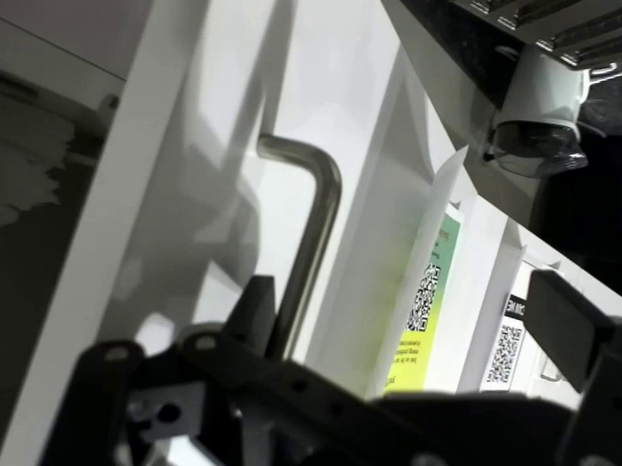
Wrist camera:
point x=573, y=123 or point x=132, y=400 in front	point x=132, y=400
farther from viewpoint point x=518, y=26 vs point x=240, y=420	point x=518, y=26
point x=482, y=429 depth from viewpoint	88 mm
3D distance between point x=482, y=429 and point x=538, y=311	79 mm
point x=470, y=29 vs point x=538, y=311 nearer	point x=538, y=311
